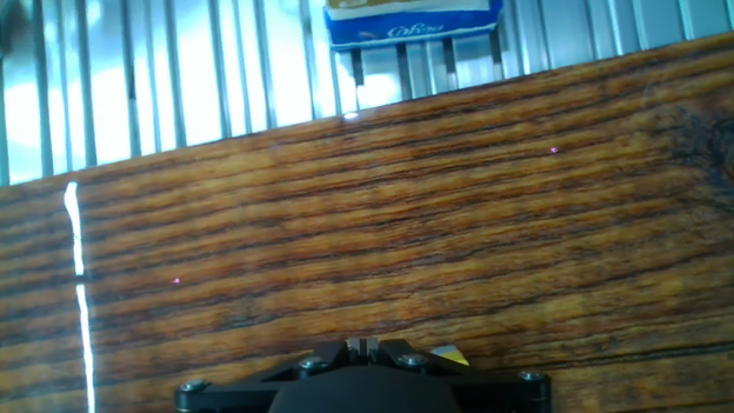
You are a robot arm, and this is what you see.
Please tell me the depth of the point at <97, 311> as seen from the camera.
455mm
What depth does the camera see the point at <398, 225> at?
447mm
Roughly how far is the point at <507, 221> from the point at <661, 294> in the actual scene?
135mm
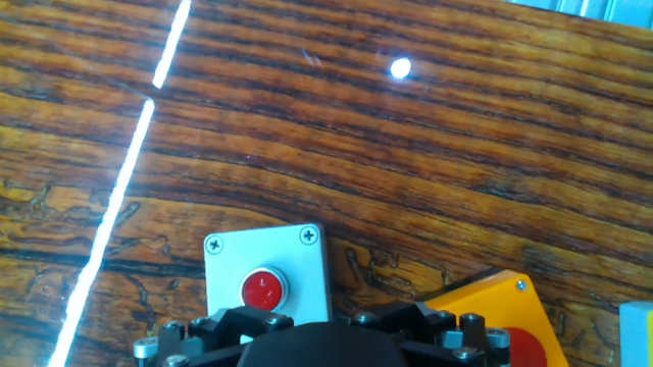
Please tell me the depth of the point at <308, 271> as seen from the camera.
284mm
What depth does the camera see the point at <490, 228> at?
365mm
Roughly how far is the point at <308, 271> from the point at <335, 189> in the actual scene?
104mm
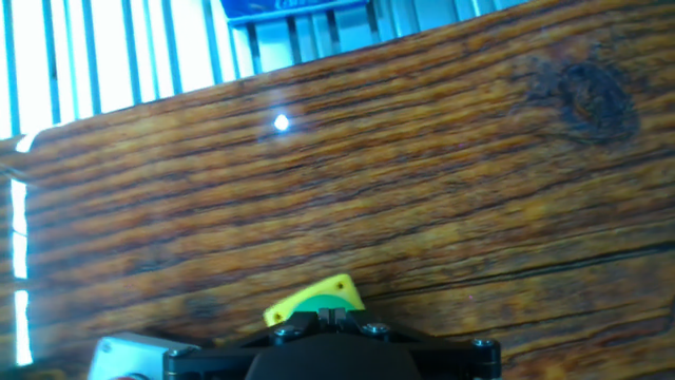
Please tell me the depth of the point at <26, 98> as seen from the camera.
468mm
What depth does the camera see the point at <148, 97> at?
466mm
Roughly how far is the point at <300, 144> from the point at <31, 324> in the actual scene?
291mm
